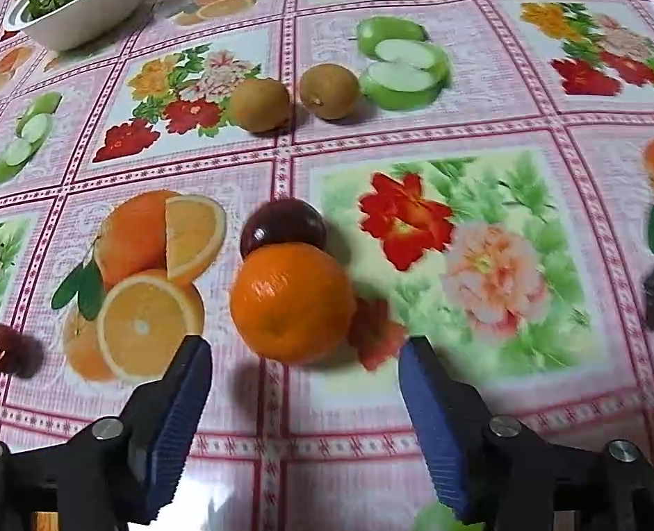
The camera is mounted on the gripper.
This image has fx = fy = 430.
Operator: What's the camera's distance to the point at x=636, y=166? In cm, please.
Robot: 14.8
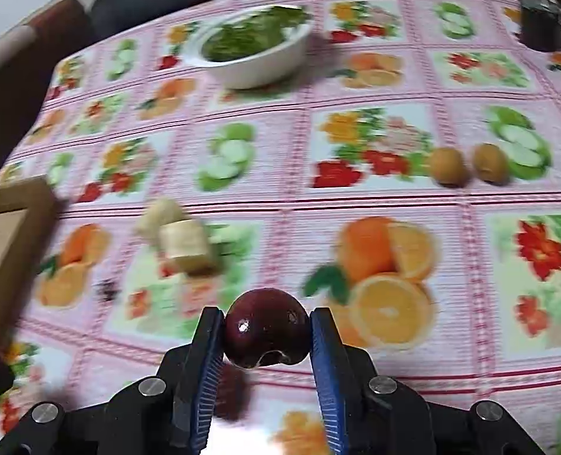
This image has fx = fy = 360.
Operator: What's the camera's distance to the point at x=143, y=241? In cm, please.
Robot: 27.2
